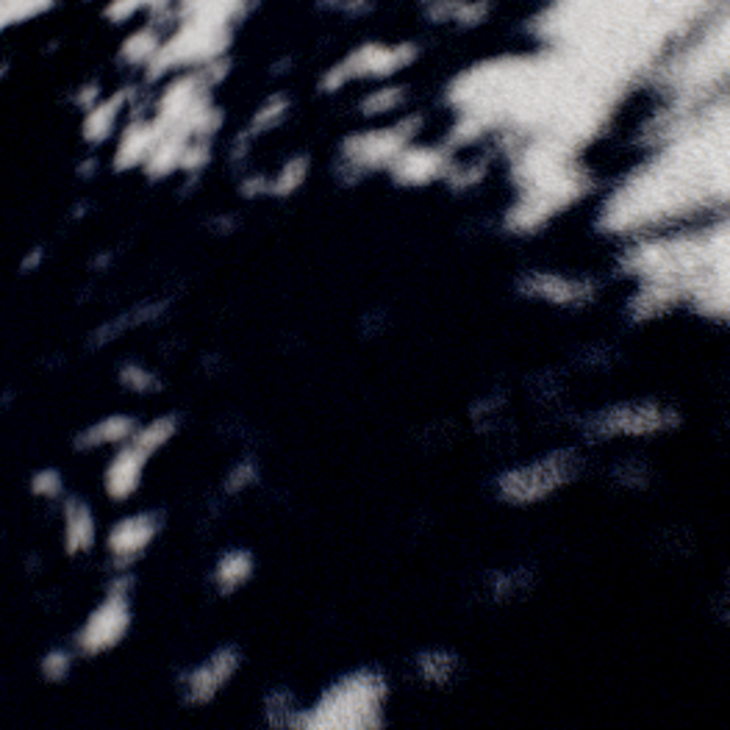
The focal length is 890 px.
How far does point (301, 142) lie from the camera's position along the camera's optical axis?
3831 mm

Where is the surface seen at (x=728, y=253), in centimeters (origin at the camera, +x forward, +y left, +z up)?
(298, -119, 39)

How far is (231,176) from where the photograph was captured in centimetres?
398

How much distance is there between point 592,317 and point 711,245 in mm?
460

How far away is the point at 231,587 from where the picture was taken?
3.69m

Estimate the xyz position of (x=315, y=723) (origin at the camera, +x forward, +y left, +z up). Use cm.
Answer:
(346, 19, -120)

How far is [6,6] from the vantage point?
4995mm

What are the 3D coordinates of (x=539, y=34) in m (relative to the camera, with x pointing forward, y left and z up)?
(3.37, -0.69, 1.32)

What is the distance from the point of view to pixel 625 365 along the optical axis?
3097 millimetres

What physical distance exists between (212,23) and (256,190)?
100 centimetres

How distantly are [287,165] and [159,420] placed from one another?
125cm

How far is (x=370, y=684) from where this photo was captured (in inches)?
133

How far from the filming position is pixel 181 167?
13.6ft

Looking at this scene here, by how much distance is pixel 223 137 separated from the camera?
13.3 ft

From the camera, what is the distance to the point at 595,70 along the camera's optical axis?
325cm
